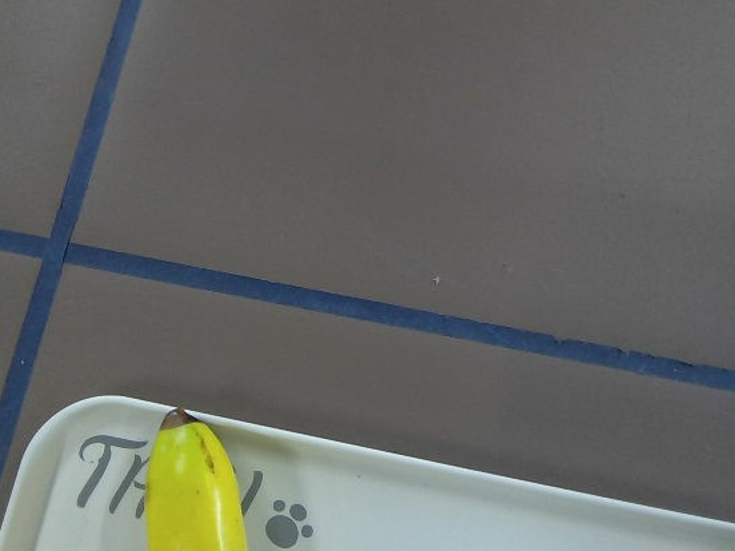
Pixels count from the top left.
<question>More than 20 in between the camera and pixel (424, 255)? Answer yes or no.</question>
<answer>no</answer>
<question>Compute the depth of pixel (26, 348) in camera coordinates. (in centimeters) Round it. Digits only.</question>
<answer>27</answer>
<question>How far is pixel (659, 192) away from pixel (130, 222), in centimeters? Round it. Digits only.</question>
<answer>26</answer>
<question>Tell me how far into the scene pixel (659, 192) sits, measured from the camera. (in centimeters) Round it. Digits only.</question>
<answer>31</answer>
